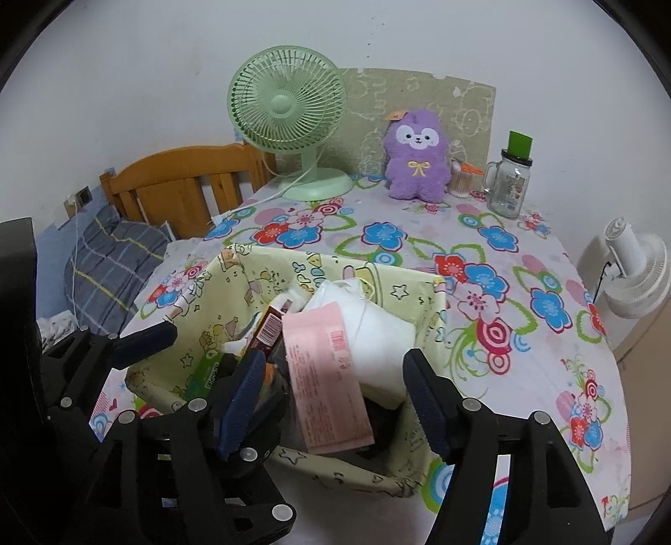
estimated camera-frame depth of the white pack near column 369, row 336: 6.7 inches.
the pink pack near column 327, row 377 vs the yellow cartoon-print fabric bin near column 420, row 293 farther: The yellow cartoon-print fabric bin.
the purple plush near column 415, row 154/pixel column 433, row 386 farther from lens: The purple plush near column 415, row 154.
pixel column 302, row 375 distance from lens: 5.8 inches.
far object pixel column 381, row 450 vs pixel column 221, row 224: Pixel column 221, row 224.
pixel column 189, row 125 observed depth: 23.7 inches.
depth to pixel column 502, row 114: 16.0 inches.
